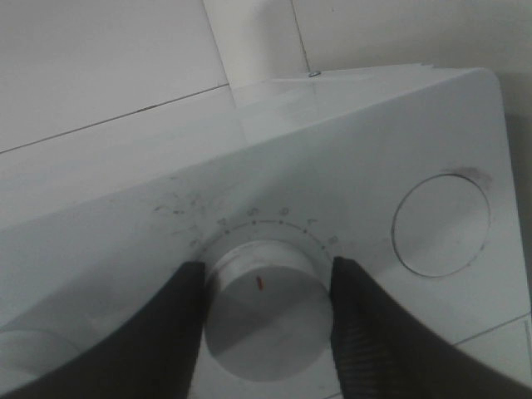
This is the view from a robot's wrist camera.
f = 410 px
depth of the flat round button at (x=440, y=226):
5 in
